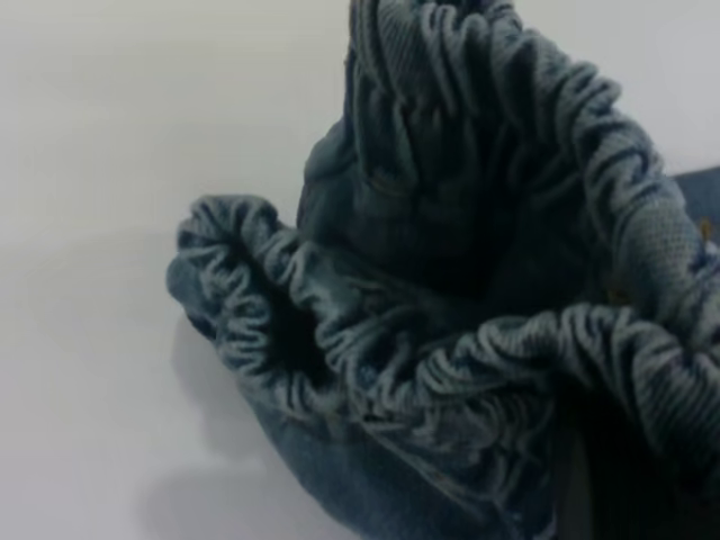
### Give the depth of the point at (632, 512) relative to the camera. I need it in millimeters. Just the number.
83

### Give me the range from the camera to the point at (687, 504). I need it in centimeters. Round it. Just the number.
9

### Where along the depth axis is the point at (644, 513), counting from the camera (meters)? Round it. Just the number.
0.08

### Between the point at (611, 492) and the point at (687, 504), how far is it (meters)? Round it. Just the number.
0.01

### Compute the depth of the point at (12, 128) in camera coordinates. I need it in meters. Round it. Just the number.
0.29

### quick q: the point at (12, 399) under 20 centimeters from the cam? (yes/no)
no

